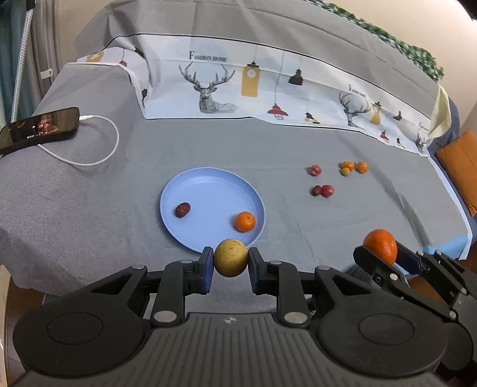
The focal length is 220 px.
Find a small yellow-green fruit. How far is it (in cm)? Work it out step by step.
Position in the image: (231, 255)
Opposite edges: (230, 239), (230, 277)
Size in the image = 277 - 239 = 38 px
True size ≈ 2.4 cm
Distance = focal length · true size / size in the image = 220 · 2.4 / 38 = 13.9 cm
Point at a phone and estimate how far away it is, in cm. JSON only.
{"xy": [57, 125], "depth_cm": 24.2}
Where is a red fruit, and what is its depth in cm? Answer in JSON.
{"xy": [327, 190], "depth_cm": 51.2}
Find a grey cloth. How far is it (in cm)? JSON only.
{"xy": [73, 226], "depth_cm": 22.5}
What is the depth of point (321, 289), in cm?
7.9
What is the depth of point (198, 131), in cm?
57.5
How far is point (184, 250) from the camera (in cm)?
35.9
